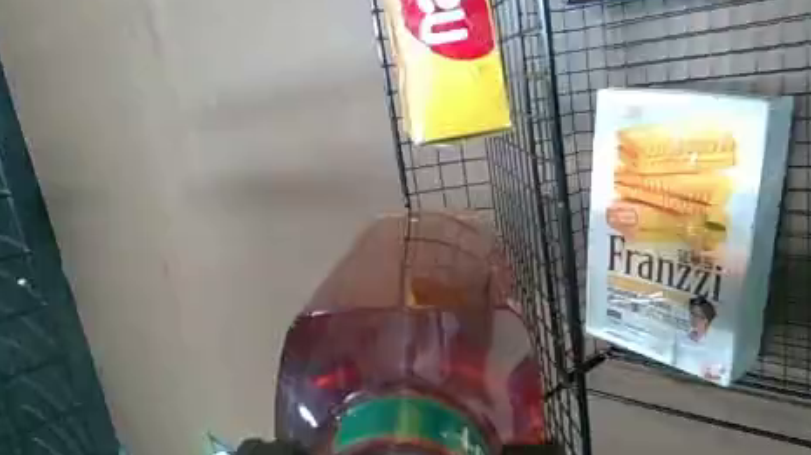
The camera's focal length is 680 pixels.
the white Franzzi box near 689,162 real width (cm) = 10.1
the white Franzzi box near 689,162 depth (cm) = 35.3
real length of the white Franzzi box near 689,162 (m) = 0.153
